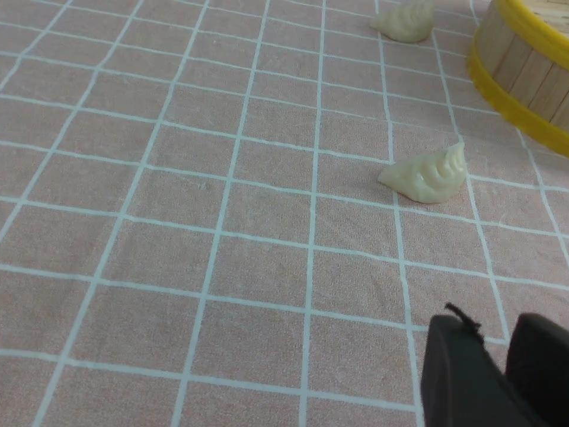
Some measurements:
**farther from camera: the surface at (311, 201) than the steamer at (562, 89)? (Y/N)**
N.

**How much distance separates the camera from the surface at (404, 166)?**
Around 0.321 m.

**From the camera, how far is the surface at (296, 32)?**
Around 0.430 m.

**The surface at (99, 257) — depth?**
Around 0.249 m.

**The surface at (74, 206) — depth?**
Around 0.268 m.

